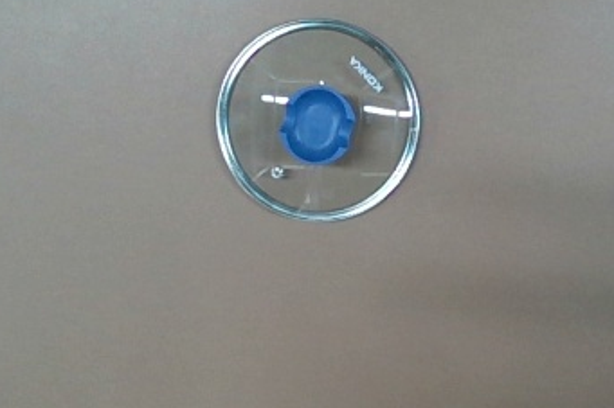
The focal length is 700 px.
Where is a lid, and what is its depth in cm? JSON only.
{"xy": [319, 117], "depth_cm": 54.0}
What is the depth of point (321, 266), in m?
0.62
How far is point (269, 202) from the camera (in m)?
0.61
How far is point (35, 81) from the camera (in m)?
0.58
